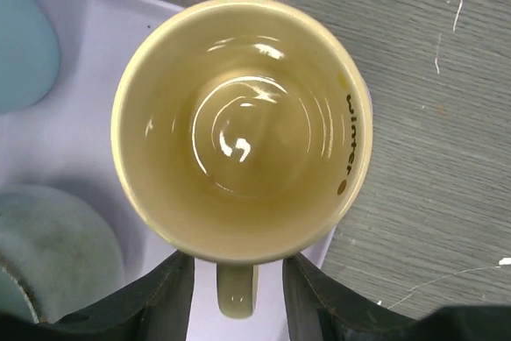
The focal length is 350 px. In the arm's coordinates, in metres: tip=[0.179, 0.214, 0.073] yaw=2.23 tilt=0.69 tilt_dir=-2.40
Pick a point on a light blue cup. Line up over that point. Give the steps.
Light blue cup: at (12, 43)
Going straight down, the gripper lands at: (237, 255)
Gap right in the picture ≈ -0.101 m
Gap up in the picture ≈ 0.091 m
Picture right, in the arm's axes = (cos(yaw), sin(yaw)) = (cos(2.23), sin(2.23)) = (-0.612, 0.790)
Picture up, in the arm's axes = (-sin(yaw), cos(yaw)) = (-0.790, -0.612)
Move = gap right · picture right + gap up · picture up = -0.101 · (-0.612, 0.790) + 0.091 · (-0.790, -0.612) = (-0.010, -0.135) m
Goal = tip + move = (0.179, 0.214) + (-0.010, -0.135) = (0.169, 0.079) m
Distance to move = √((-0.010)² + (-0.135)²) = 0.135 m
Lined up to begin with (within 0.02 m)? 0.135 ≥ 0.02, so no
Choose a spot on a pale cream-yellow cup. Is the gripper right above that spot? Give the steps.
Pale cream-yellow cup: at (242, 118)
Going straight down, the gripper lands at: (237, 255)
Gap right in the picture ≈ 0.001 m
Gap up in the picture ≈ 0.058 m
Picture right, in the arm's axes = (cos(yaw), sin(yaw)) = (cos(2.23), sin(2.23)) = (-0.612, 0.790)
Picture up, in the arm's axes = (-sin(yaw), cos(yaw)) = (-0.790, -0.612)
Move = gap right · picture right + gap up · picture up = 0.001 · (-0.612, 0.790) + 0.058 · (-0.790, -0.612) = (-0.046, -0.035) m
Goal = tip + move = (0.179, 0.214) + (-0.046, -0.035) = (0.133, 0.179) m
Distance to move = √((-0.046)² + (-0.035)²) = 0.058 m
Lined up (within 0.02 m)? 0.058 ≥ 0.02, so no
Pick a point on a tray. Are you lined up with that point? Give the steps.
Tray: at (53, 144)
Going straight down, the gripper lands at: (237, 255)
Gap right in the picture ≈ -0.117 m
Gap up in the picture ≈ 0.049 m
Picture right, in the arm's axes = (cos(yaw), sin(yaw)) = (cos(2.23), sin(2.23)) = (-0.612, 0.790)
Picture up, in the arm's axes = (-sin(yaw), cos(yaw)) = (-0.790, -0.612)
Move = gap right · picture right + gap up · picture up = -0.117 · (-0.612, 0.790) + 0.049 · (-0.790, -0.612) = (0.033, -0.122) m
Goal = tip + move = (0.179, 0.214) + (0.033, -0.122) = (0.212, 0.092) m
Distance to move = √(0.033² + (-0.122)²) = 0.126 m
Lined up (within 0.02 m)? 0.126 ≥ 0.02, so no
